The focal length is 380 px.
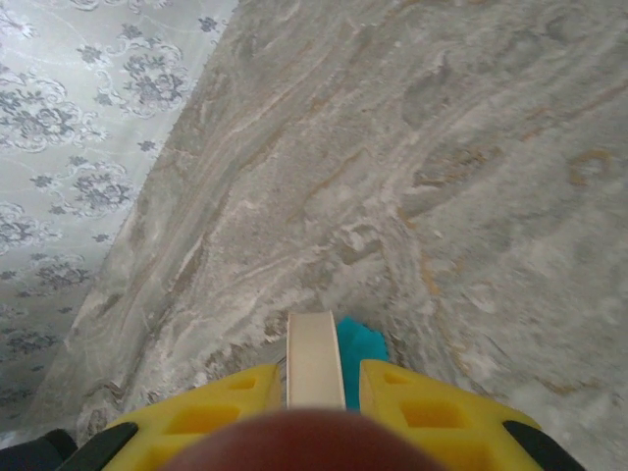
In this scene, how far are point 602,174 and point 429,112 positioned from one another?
0.253 ft

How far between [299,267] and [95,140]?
0.214 m

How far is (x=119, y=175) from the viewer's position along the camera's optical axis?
1.136ft

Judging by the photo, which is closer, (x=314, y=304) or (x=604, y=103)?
(x=604, y=103)

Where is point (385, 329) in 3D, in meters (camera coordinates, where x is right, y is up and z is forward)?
(0.034, -0.046, 0.189)

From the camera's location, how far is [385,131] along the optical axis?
198 mm

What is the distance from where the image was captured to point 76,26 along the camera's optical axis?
25.2cm

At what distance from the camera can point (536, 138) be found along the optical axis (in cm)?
15.2

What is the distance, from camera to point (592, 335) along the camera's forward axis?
0.135 m

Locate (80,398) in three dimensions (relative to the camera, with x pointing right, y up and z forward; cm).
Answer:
(-25.9, -18.0, 41.9)

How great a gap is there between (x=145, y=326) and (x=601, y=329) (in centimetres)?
32.9

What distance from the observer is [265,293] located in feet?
0.804

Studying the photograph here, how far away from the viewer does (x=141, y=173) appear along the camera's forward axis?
1.169 ft

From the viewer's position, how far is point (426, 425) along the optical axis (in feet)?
0.239

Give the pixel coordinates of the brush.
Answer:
[314, 358]

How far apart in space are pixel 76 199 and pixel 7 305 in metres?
0.150

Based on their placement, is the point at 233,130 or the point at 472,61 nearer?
the point at 472,61
